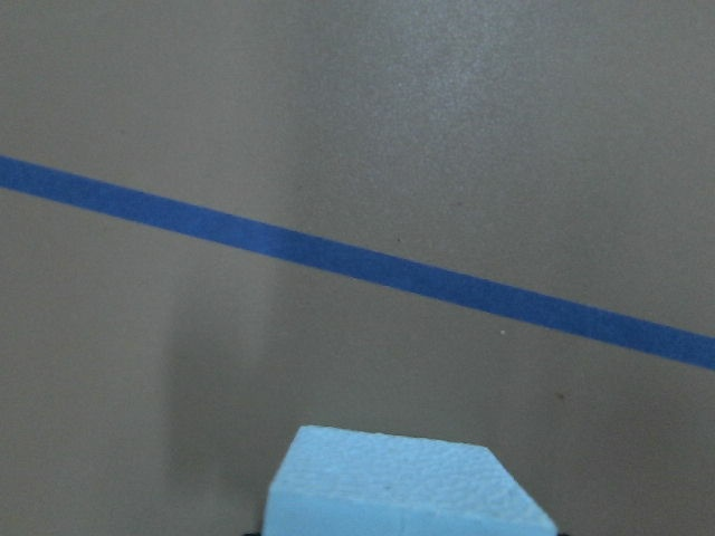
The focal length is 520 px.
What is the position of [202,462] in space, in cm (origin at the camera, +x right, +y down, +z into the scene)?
(-4.8, 6.2, 16.1)

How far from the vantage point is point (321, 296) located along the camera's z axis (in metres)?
0.164

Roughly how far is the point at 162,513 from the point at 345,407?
66 millimetres

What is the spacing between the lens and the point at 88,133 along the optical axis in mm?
167

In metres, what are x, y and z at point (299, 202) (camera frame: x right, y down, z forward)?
(-0.019, -0.020, 0.166)

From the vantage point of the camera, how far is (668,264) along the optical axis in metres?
0.165

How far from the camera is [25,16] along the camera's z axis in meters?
0.169

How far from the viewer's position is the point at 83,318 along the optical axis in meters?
0.163

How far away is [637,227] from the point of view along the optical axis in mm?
165

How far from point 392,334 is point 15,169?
13.3 centimetres

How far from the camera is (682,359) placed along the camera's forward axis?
16.3 cm

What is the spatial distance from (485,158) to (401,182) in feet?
0.093

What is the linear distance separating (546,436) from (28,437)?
0.163 metres

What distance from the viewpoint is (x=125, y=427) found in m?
0.161

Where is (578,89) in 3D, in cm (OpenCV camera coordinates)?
(7.2, -5.8, 16.8)

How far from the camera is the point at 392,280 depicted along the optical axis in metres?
0.164

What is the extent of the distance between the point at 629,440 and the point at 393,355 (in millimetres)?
79

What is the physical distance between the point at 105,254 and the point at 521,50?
15.0 centimetres
